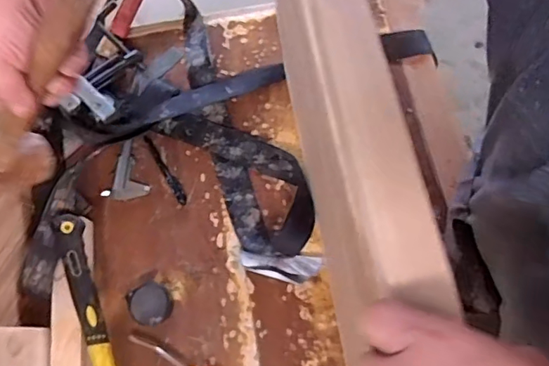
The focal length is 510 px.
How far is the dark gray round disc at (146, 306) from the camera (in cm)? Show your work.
Edge pixels: (131, 316), (169, 291)
Physical span: about 6.6 cm
Apparent span = sqrt((169 - 131)^2 + (316 - 291)^2) = 45 px
Distance = focal length * physical span / apparent span = 510 * 6.6 / 45 = 74.8 cm
